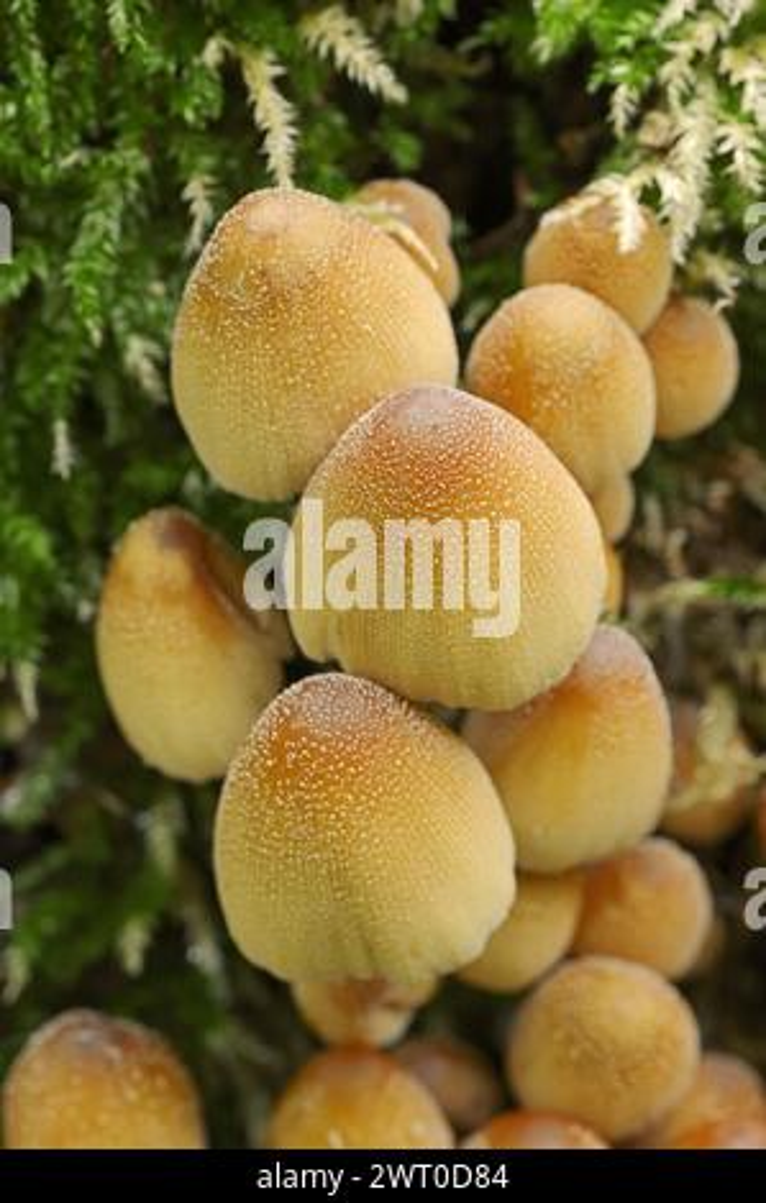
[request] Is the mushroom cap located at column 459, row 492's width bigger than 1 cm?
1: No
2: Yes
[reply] 2
